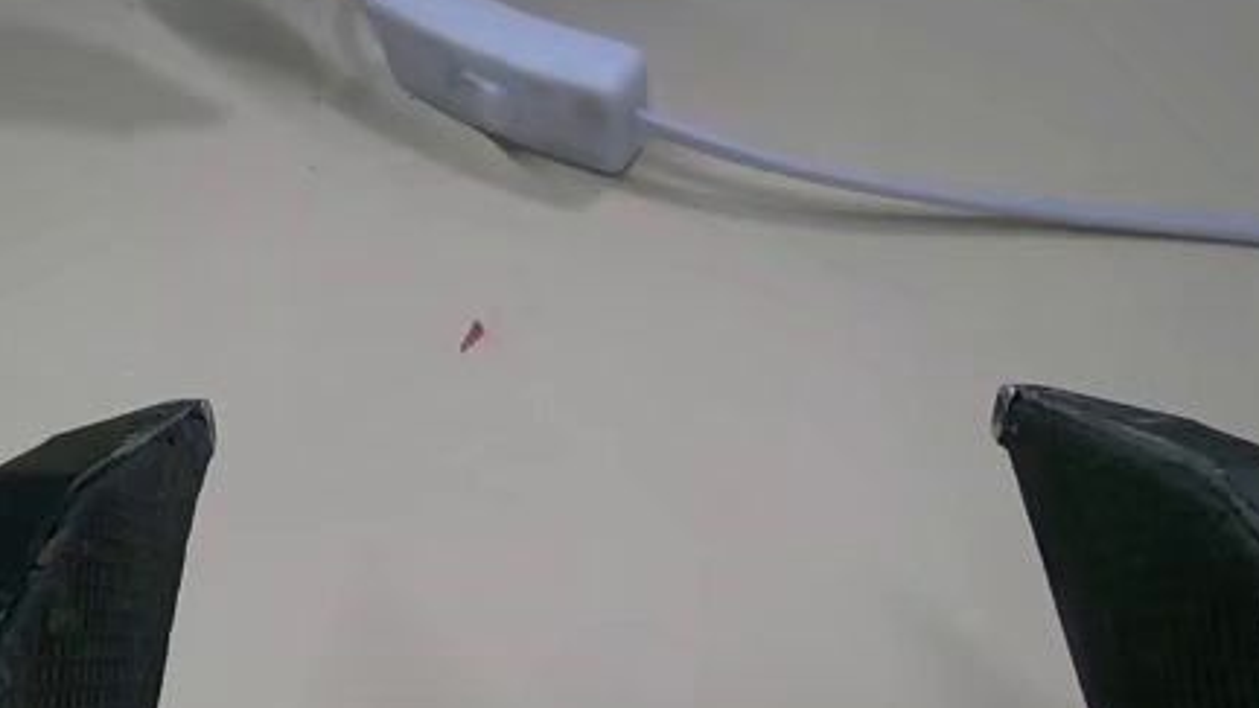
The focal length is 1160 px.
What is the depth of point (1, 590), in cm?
6.6
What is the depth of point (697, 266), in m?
0.22
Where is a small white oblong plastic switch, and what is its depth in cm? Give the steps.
Position in the image: (549, 88)
Edge pixels: (374, 22), (639, 120)
Apparent size = sqrt((639 - 374)^2 + (120 - 22)^2) = 283 px
True size: about 5.8 cm
Depth = focal length * true size / apparent size = 1160 * 5.8 / 283 = 23.8 cm
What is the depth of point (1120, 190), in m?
0.22
